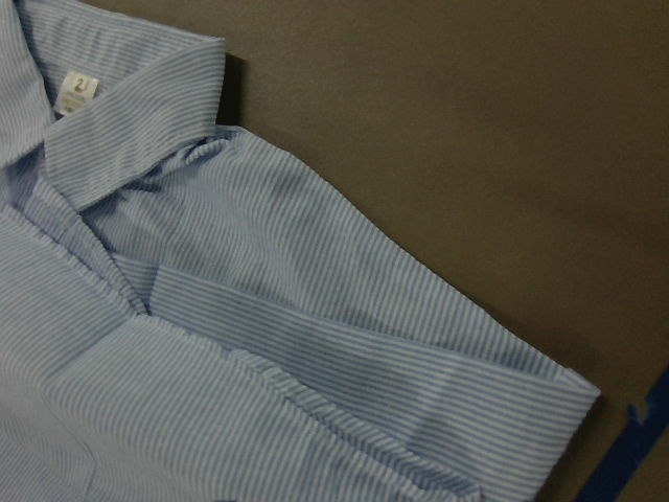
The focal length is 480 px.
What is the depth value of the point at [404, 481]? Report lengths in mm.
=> The point at [404, 481] sits about 167 millimeters away.
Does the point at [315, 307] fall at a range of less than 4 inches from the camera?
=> Nope
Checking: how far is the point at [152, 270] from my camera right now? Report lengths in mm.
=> Roughly 230 millimeters.
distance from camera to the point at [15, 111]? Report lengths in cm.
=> 27.7 centimeters from the camera.
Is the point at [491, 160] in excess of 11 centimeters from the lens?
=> Yep
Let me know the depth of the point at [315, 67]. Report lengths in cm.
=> About 21.6 centimeters.
